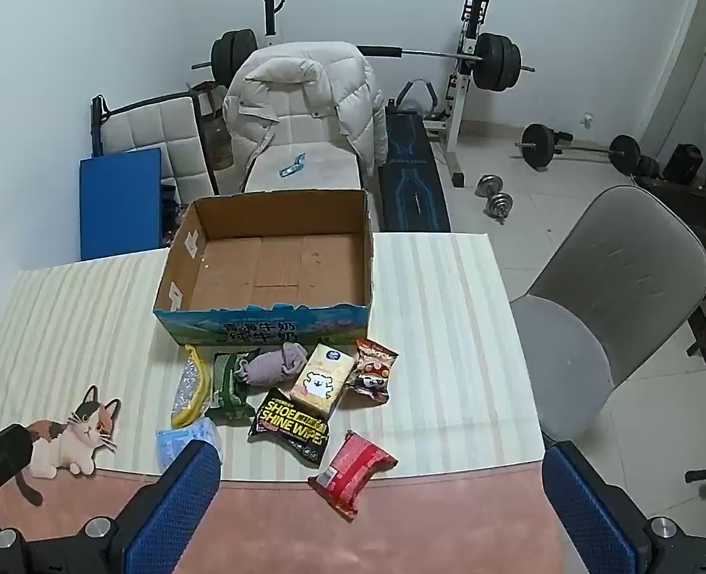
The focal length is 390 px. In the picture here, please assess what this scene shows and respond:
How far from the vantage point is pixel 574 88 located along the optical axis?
172.3 centimetres

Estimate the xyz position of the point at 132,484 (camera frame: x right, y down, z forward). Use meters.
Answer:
(-0.323, 0.267, 0.435)

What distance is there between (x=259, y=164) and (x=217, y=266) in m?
0.748

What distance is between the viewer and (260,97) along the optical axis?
3.847 ft

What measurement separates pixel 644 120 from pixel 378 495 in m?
2.549

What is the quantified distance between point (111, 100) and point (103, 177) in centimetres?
30.7

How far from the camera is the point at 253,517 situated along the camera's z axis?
1.371 ft

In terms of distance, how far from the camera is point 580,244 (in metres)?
0.794

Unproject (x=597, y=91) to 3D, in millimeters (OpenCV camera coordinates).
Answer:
(1357, -1180, 1704)

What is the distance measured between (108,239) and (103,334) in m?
0.506

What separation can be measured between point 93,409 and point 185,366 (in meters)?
0.189

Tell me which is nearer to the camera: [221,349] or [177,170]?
[221,349]

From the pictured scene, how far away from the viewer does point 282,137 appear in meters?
1.319

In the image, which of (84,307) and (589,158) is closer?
(84,307)

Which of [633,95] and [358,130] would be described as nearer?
[358,130]

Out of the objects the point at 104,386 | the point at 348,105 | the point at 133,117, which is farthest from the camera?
the point at 348,105

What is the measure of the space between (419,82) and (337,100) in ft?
2.613

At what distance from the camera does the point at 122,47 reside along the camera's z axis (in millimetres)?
954

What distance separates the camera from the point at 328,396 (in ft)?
1.583

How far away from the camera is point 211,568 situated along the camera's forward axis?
0.373m

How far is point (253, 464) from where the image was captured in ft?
1.515

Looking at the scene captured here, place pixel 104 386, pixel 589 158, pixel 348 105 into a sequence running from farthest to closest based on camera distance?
pixel 589 158 > pixel 348 105 > pixel 104 386

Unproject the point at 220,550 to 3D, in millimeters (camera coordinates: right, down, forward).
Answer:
(-179, 325, 389)
